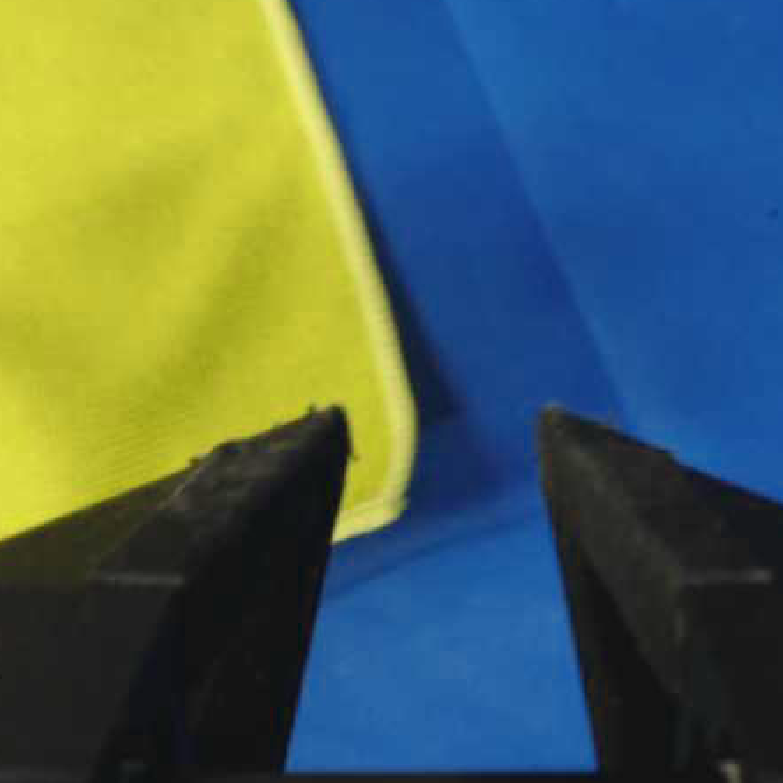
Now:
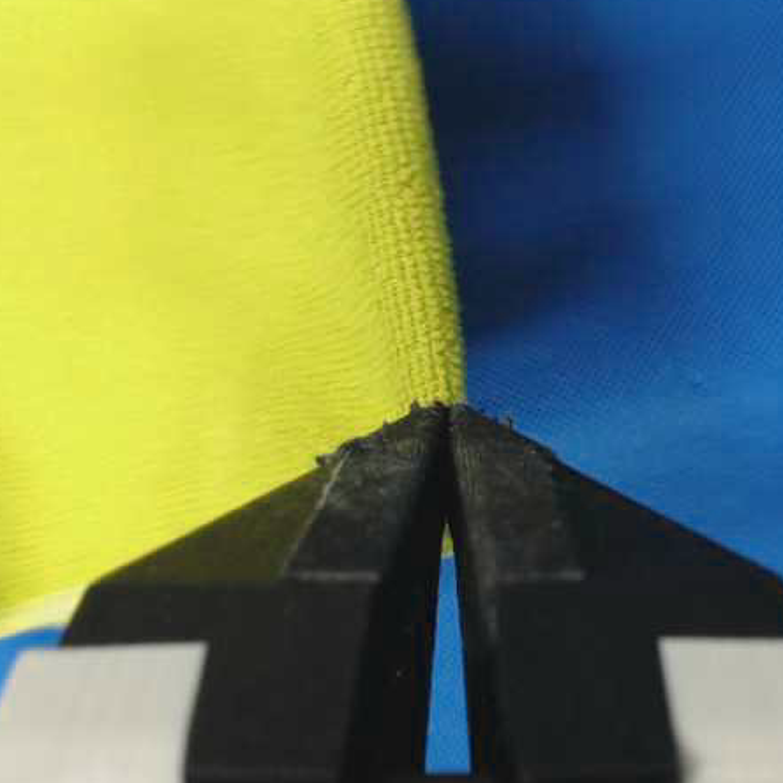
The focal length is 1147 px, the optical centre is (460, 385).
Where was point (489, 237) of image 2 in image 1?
out of view
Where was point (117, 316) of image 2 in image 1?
out of view
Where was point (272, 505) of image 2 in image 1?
on the gripper
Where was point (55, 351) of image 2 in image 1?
out of view
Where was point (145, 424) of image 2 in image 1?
out of view
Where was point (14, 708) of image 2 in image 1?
out of view
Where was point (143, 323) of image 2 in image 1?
out of view
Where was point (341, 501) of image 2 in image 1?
on the gripper
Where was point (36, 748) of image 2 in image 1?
out of view
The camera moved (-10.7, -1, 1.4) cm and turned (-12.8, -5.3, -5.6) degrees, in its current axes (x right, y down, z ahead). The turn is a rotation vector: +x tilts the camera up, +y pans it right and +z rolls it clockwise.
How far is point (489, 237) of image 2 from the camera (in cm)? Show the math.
Same point in image 1: out of view, so can't triangulate
Depth by eye: about 23.5 cm
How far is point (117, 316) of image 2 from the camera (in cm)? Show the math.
Same point in image 1: out of view, so can't triangulate
Depth by eye: about 20.6 cm
